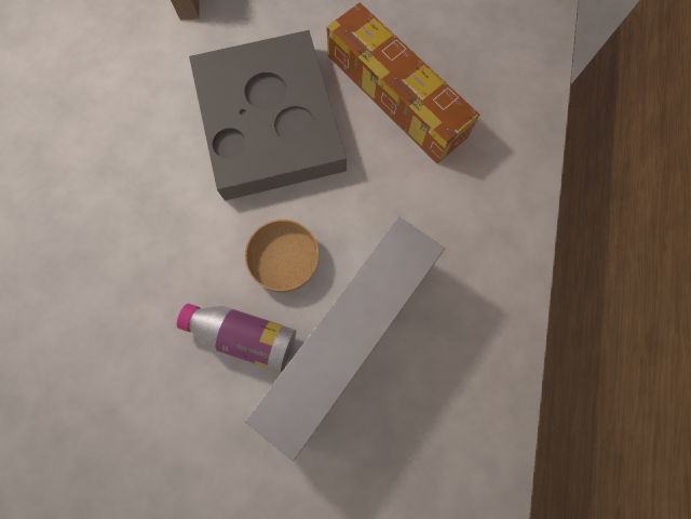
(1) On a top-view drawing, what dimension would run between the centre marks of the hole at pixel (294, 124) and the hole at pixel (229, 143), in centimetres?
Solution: 8.4
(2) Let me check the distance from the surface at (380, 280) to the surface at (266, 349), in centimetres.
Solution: 14.3
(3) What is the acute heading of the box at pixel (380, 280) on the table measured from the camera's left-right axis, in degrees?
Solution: 53
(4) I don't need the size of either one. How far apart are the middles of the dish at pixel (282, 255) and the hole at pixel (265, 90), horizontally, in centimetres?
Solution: 21.4
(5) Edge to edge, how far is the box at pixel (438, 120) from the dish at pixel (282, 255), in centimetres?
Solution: 18.8
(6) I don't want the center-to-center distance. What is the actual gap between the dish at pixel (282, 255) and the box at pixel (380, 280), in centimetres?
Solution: 4.7
